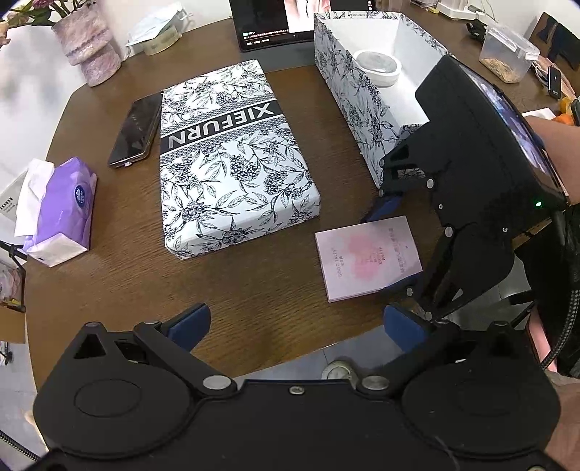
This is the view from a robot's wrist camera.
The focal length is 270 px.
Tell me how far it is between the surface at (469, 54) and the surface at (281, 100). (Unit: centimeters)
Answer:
49.7 centimeters.
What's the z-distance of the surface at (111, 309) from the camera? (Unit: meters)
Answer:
0.264 meters.
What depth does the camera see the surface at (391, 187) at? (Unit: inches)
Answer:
8.4 inches.
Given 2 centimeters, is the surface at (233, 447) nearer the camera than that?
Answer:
No.
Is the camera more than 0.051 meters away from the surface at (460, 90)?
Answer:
Yes.
